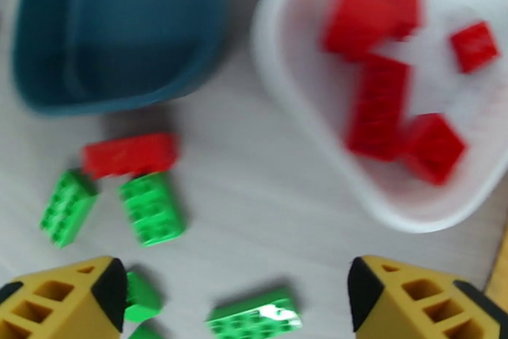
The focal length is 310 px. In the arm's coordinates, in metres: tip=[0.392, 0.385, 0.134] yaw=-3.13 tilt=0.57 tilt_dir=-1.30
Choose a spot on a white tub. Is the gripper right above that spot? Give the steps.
White tub: at (285, 88)
Where the gripper would land: (275, 207)
Gap right in the picture: about 0.010 m
Gap up in the picture: about 0.069 m
Picture right, in the arm's axes = (cos(yaw), sin(yaw)) = (cos(-3.13), sin(-3.13)) = (-1.000, -0.012)
Picture up, in the arm's axes = (-sin(yaw), cos(yaw)) = (0.012, -1.000)
Move = gap right * picture right + gap up * picture up = 0.010 * (-1.000, -0.012) + 0.069 * (0.012, -1.000) = (-0.009, -0.069) m
Target = tip + move = (0.392, 0.385) + (-0.009, -0.069) = (0.383, 0.316) m
Length of the move = sqrt((-0.009)^2 + (-0.069)^2) = 0.070 m
Lined up (within 0.02 m)? 0.070 >= 0.02, so no
